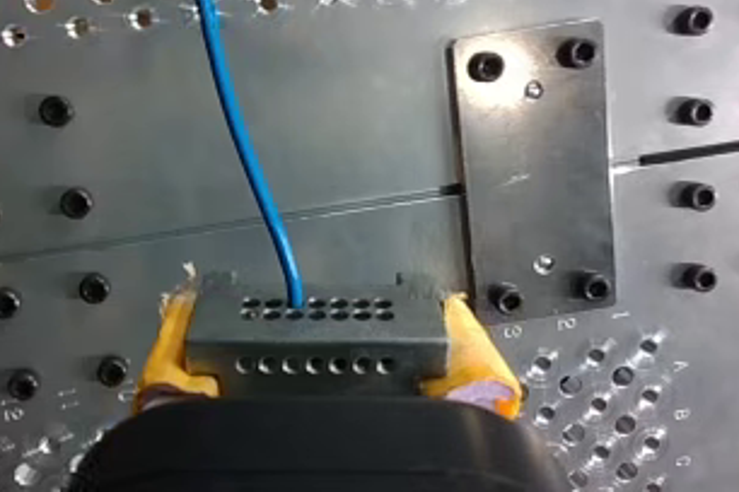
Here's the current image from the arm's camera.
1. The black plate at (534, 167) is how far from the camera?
Roughly 24.8cm from the viewpoint.
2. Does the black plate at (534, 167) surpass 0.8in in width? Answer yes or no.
Yes.
